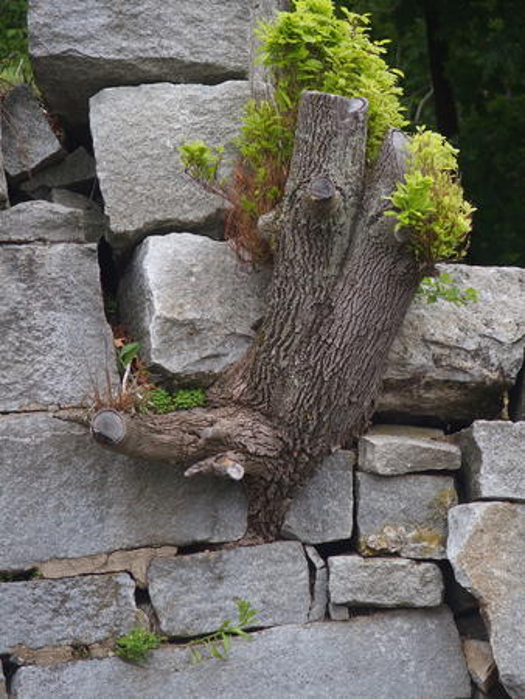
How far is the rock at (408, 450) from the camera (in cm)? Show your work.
Endpoints: (358, 450), (460, 450)
Physical size ~ 27.7 cm
Size in pixels = 460 - 358 = 102 px
Focal length ~ 4850 px
Depth = focal length * physical size / size in pixels = 4850 * 27.7 / 102 = 1317.1 cm
